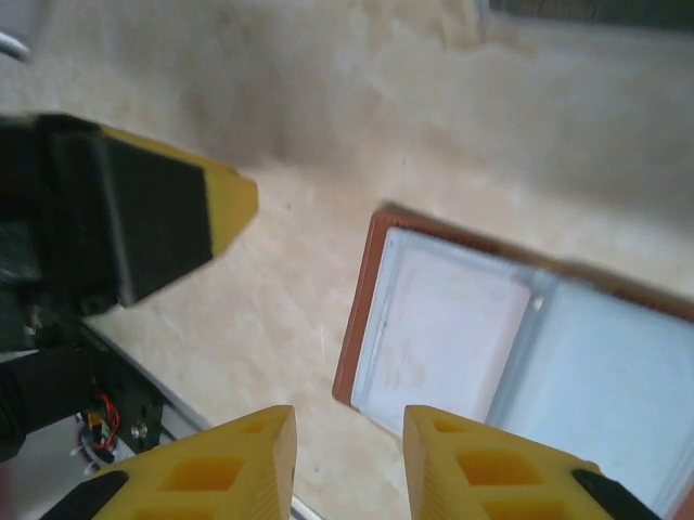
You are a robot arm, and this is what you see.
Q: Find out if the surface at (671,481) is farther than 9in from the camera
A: No
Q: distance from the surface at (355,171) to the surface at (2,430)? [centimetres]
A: 31.8cm
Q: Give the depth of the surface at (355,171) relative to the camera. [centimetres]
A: 20.4cm
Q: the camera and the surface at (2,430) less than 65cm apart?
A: Yes
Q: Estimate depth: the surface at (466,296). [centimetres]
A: 17.3cm
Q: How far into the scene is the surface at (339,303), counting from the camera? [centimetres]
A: 22.2cm
